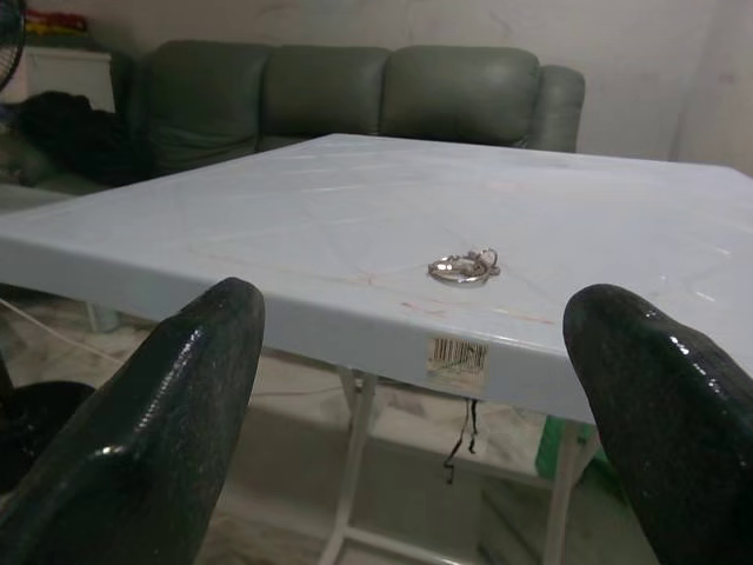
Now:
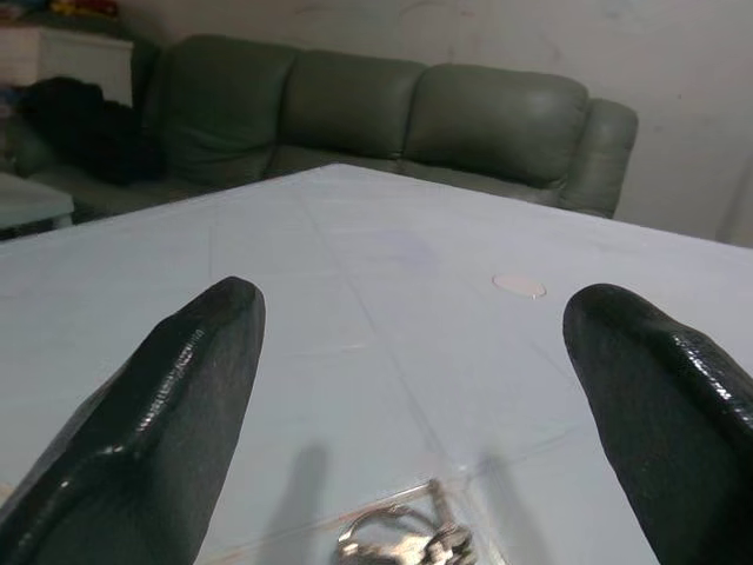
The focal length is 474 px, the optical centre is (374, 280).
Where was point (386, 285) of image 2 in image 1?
[406, 189]
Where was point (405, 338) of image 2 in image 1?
[431, 209]
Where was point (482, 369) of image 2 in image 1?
[487, 217]
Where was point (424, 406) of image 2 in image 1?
[455, 230]
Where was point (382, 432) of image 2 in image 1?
[434, 239]
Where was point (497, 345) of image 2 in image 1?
[493, 209]
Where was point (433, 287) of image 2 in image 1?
[440, 189]
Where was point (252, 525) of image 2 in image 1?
[377, 266]
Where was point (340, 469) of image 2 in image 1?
[415, 250]
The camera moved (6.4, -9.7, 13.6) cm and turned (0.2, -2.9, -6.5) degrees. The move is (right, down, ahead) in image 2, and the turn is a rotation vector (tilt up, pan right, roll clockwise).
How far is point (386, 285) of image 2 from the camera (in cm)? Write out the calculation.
Same point in image 1: (406, 189)
Lens distortion: small
Without the rotation = (406, 189) rotated by (-0.2, 2.9, 6.5) degrees = (440, 196)
Parallax in y = 196 - 285 = -89 px
Pixels from centre = 196 - 280 = -84 px
Depth = (focal length * move down - pixels from centre * move ahead) / parallax = (474 * (-9.7) - (-84) * 13.6) / (-89) = (-4597.8 - (-1142.4)) / (-89) = -3455.4 / (-89) = 38.8 cm
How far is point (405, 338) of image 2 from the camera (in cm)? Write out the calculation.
Same point in image 1: (431, 209)
Lens distortion: small
Without the rotation = (431, 209) rotated by (-0.2, 2.9, 6.5) degrees = (463, 218)
Parallax in y = 218 - 338 = -120 px
Pixels from centre = 218 - 280 = -62 px
Depth = (focal length * move down - pixels from centre * move ahead) / parallax = (474 * (-9.7) - (-62) * 13.6) / (-120) = (-4597.8 - (-843.2)) / (-120) = -3754.6 / (-120) = 31.3 cm
